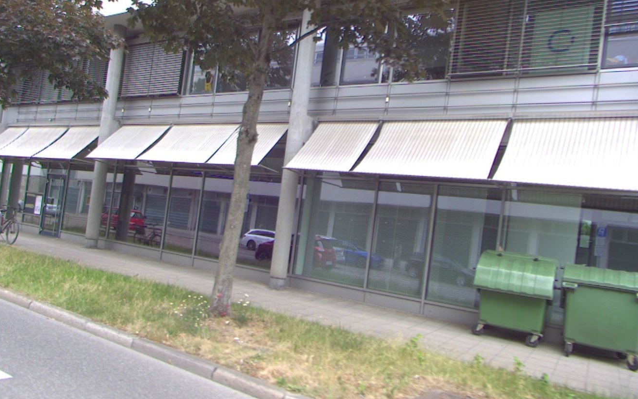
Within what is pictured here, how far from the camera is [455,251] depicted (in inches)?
404

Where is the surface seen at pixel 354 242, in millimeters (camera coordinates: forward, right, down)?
(11493, 860, 1016)

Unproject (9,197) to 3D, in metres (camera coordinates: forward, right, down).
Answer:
(22.57, -14.88, -0.07)

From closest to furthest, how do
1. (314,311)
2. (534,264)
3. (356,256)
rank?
(534,264) → (314,311) → (356,256)

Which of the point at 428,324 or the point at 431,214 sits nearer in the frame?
the point at 428,324

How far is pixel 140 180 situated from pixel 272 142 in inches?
294

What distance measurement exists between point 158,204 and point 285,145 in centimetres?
920

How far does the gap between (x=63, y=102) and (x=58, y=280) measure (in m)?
12.4

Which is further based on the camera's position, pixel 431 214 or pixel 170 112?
pixel 170 112

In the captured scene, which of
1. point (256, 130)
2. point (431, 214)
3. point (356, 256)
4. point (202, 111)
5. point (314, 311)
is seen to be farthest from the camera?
point (202, 111)

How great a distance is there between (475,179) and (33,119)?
692 inches

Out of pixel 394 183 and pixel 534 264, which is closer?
pixel 534 264

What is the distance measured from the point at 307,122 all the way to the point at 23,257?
698cm

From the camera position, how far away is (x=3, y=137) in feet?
61.6

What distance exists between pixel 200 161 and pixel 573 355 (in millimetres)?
8954

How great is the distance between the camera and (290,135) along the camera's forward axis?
11.4 m

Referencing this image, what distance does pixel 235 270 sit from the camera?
22.6ft

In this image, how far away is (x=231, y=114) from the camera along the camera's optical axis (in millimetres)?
13445

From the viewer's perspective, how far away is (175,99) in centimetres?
1471

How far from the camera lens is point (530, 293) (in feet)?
26.1

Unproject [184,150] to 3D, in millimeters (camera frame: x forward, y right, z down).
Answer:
(12952, -3667, -1278)

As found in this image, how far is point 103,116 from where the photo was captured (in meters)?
15.3

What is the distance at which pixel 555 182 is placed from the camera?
7.88 meters
